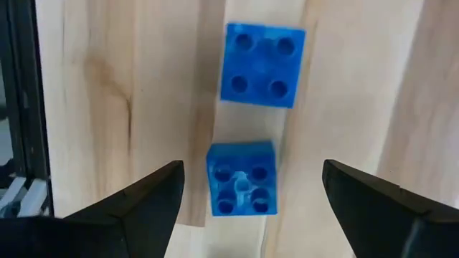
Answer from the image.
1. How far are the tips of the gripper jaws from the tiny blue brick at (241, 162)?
0.010 m.
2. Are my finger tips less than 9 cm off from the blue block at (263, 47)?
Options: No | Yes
Yes
